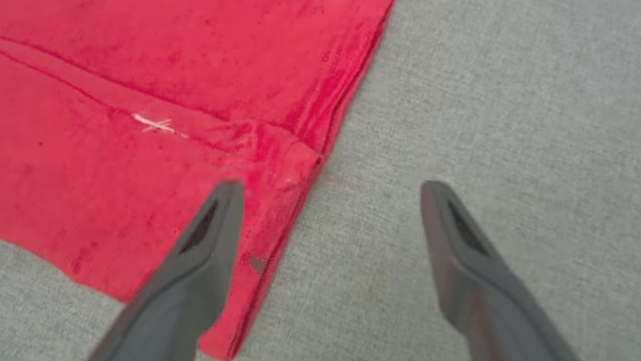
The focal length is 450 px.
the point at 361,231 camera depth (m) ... 0.197
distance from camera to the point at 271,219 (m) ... 0.193
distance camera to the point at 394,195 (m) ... 0.200
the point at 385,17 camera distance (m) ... 0.219
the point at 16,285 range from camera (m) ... 0.194
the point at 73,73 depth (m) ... 0.209
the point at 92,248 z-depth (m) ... 0.194
